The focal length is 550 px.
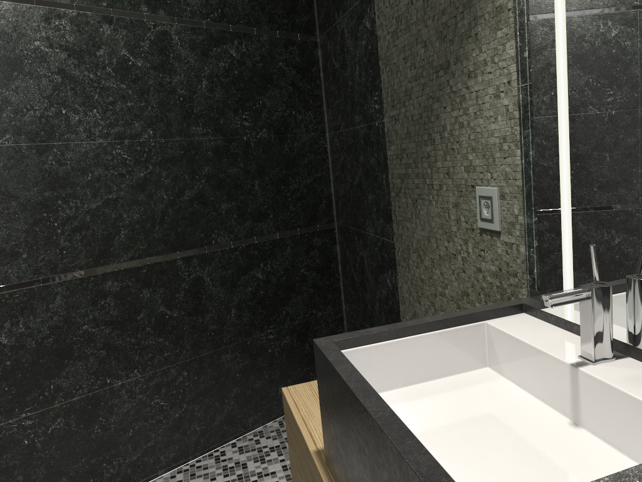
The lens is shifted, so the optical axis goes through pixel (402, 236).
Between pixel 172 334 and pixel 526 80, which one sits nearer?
pixel 526 80

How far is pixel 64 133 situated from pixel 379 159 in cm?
134

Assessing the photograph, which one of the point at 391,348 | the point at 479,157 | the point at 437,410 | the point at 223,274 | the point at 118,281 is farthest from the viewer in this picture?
the point at 223,274

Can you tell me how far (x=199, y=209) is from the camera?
9.13ft

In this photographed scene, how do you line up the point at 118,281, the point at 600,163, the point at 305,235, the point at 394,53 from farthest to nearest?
the point at 305,235, the point at 118,281, the point at 394,53, the point at 600,163

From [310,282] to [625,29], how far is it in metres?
2.59

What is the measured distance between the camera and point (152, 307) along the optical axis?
2622mm

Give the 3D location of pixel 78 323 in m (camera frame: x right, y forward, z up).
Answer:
(-1.42, 2.38, -0.38)

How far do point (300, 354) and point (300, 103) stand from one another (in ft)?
4.92

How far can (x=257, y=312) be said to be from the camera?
3.07 m

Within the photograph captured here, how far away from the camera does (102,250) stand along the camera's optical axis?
245cm

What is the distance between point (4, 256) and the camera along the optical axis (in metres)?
2.18

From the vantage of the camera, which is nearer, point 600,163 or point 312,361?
point 600,163

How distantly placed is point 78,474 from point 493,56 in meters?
2.45

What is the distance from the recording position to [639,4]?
1003mm

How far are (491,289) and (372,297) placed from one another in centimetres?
130

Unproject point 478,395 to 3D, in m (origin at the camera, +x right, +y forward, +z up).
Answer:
(0.18, 1.30, -0.38)

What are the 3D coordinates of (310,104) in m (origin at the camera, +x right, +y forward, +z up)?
(-0.56, 3.27, 0.79)

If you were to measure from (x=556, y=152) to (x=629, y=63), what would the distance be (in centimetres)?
28

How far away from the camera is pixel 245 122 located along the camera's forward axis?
9.69ft

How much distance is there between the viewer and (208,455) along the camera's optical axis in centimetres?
286

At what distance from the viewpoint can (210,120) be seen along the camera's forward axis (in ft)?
9.19

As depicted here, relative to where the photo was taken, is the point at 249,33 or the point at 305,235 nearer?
the point at 249,33
